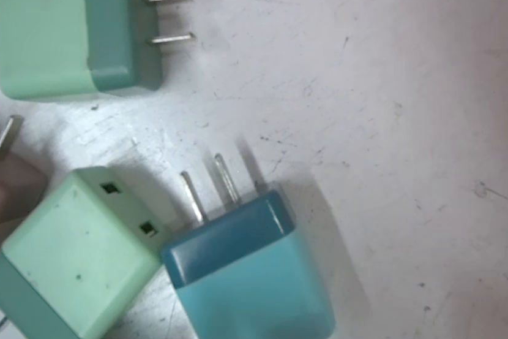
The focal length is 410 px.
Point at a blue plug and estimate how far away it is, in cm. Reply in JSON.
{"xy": [240, 266], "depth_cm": 12.1}
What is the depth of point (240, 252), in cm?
12.1
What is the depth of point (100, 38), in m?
0.12
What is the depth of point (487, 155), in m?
0.14
